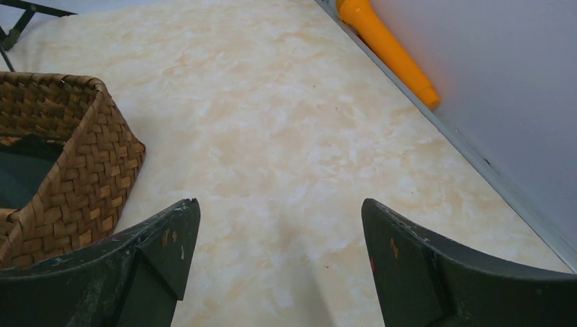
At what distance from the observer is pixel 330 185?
0.870ft

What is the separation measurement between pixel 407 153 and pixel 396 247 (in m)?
0.204

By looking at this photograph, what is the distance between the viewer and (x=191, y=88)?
0.335 m

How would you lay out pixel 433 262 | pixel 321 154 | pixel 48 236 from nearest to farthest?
pixel 433 262 < pixel 48 236 < pixel 321 154

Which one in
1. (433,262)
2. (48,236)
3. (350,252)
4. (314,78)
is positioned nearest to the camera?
(433,262)

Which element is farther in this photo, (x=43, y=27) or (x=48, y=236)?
(x=43, y=27)

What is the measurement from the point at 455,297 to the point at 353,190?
0.195 m

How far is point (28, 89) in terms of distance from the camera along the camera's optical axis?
227 mm

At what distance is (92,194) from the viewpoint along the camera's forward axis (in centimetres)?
20.0

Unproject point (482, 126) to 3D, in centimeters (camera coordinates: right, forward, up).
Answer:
(21.8, 33.7, 4.1)

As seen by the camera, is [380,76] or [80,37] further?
[80,37]

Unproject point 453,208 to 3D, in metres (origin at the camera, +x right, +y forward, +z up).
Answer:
(0.140, 0.255, -0.038)

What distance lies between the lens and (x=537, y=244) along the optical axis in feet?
0.781

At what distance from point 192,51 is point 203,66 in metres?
0.035

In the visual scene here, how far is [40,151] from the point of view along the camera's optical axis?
0.257 meters

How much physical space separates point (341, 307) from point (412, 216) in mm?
97

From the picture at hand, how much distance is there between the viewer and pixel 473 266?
70 millimetres

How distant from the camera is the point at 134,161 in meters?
0.253

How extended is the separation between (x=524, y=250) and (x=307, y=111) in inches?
8.83

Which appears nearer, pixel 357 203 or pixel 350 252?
pixel 350 252

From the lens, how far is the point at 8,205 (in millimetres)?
224

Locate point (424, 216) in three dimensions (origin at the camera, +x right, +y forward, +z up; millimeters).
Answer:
(114, 250, -44)

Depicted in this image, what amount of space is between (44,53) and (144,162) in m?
0.238
